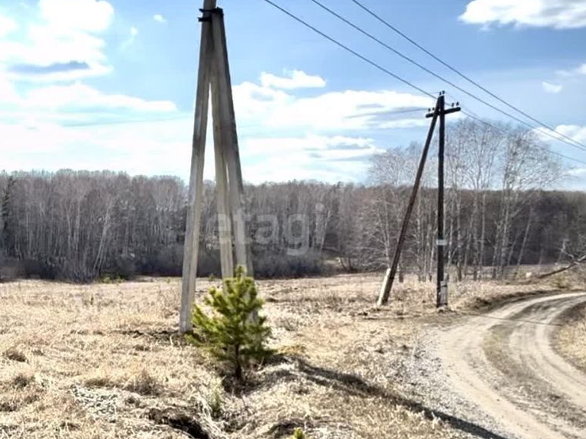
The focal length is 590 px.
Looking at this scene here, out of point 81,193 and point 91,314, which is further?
point 81,193

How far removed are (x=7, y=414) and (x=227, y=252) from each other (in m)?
5.89

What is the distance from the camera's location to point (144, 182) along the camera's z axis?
243 ft

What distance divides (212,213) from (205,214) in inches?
30.5

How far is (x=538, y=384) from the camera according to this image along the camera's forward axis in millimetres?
9453

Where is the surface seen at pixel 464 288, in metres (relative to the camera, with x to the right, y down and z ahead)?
(7.05, 2.84, 24.59)

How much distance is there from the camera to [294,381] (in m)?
8.23

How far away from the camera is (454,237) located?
1802 inches

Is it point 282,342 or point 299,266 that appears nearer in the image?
point 282,342

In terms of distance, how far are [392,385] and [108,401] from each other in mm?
4352

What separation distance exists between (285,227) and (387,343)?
56614 mm

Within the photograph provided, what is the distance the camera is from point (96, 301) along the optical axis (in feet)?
70.1

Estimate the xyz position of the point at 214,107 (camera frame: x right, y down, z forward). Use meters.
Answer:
(-1.45, -2.07, 10.81)

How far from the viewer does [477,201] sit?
133 ft

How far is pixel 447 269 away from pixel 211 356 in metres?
31.6

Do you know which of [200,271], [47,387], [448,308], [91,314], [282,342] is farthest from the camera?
[200,271]

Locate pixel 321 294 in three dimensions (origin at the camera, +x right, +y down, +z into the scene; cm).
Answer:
(111, 296, 2328)

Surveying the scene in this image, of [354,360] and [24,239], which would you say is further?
[24,239]

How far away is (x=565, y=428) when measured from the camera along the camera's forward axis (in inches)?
285

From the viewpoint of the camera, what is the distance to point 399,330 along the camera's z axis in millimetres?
14461

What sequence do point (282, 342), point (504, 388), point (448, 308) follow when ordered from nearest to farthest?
point (504, 388) → point (282, 342) → point (448, 308)

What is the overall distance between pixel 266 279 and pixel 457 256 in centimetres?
1810

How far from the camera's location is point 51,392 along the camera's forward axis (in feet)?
21.1
